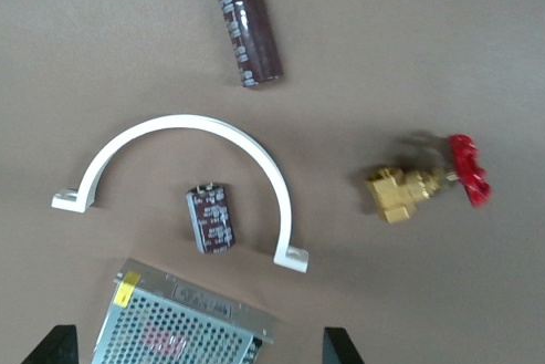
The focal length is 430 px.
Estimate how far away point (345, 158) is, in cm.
32.1
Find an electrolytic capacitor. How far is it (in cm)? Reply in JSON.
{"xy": [250, 36], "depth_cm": 28.1}
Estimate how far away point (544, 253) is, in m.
0.331
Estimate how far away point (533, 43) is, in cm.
29.2
